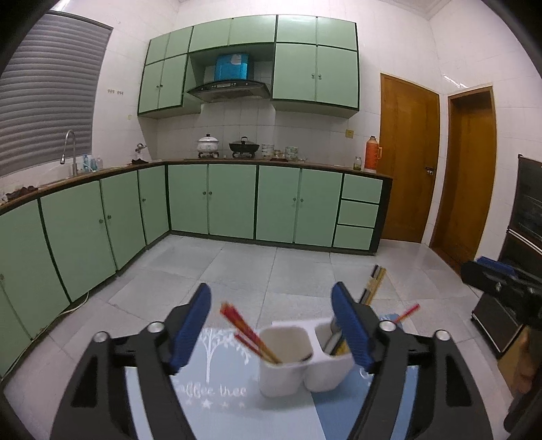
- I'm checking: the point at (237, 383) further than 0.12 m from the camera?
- yes
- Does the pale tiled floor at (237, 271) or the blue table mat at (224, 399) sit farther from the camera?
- The pale tiled floor is deeper.
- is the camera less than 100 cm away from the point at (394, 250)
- no
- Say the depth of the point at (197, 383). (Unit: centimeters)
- 26.9 cm from the camera.
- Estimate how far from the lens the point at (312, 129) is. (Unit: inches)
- It's roughly 79.7 in from the lens.
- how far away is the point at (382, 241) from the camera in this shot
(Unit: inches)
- Approximately 88.5 in.
